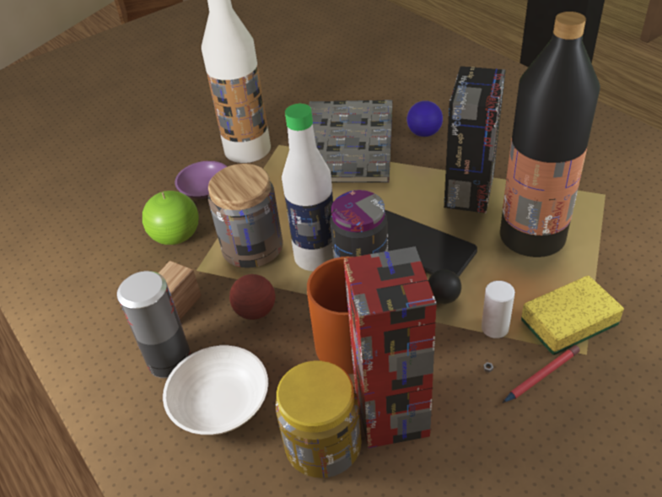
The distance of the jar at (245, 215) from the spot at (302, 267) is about 115 mm.
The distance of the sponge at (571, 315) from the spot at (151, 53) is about 986 mm.
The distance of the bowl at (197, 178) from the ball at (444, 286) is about 449 mm.
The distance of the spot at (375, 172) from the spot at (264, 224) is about 235 mm.
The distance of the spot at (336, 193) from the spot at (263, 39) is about 518 mm.
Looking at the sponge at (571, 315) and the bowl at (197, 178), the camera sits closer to the sponge.
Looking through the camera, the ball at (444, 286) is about 844 mm away.
